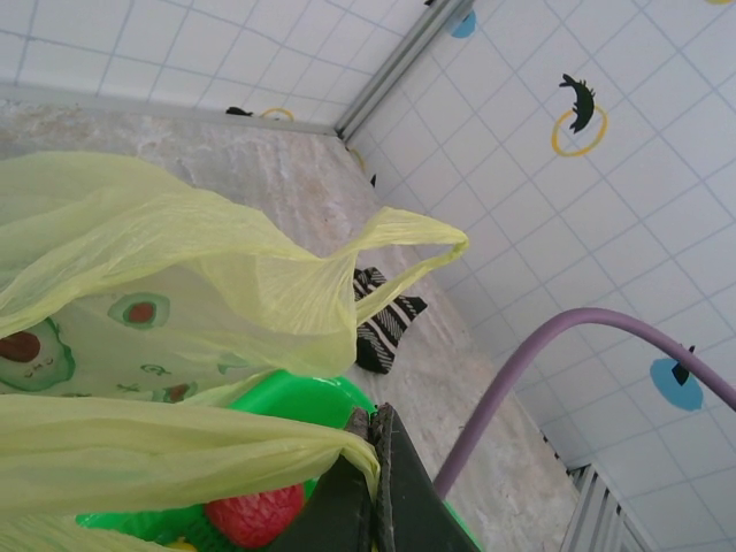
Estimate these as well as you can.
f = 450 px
camera to the point at (x=323, y=89) distance pls
A: 751 millimetres
B: 1282 millimetres
A

camera to the point at (x=538, y=215) distance pls
A: 709 millimetres
B: 180 millimetres
C: 284 millimetres
D: 449 millimetres
A

camera to the point at (x=522, y=377) distance pls
A: 770 millimetres
B: 543 millimetres
A

camera to the point at (x=687, y=499) distance pls
A: 662 millimetres
B: 190 millimetres
C: 355 millimetres
D: 1235 millimetres
A

camera to the point at (x=385, y=183) distance pls
A: 859 millimetres
B: 482 millimetres
A

camera to the point at (x=497, y=231) distance pls
A: 184 millimetres
B: 752 millimetres
C: 1518 millimetres
D: 372 millimetres
B

Work out how far the point at (x=191, y=32) is from the camera's viewpoint.
A: 245 millimetres
B: 524 millimetres
C: 358 millimetres
D: 167 millimetres
B

